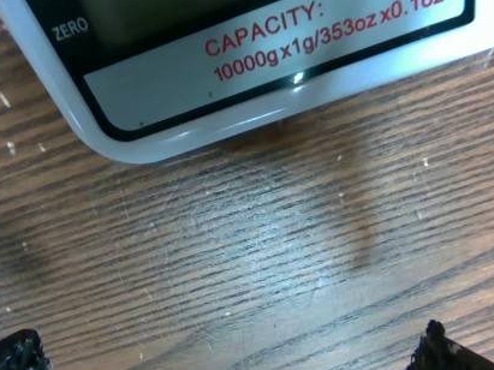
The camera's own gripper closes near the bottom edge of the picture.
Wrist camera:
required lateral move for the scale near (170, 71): left
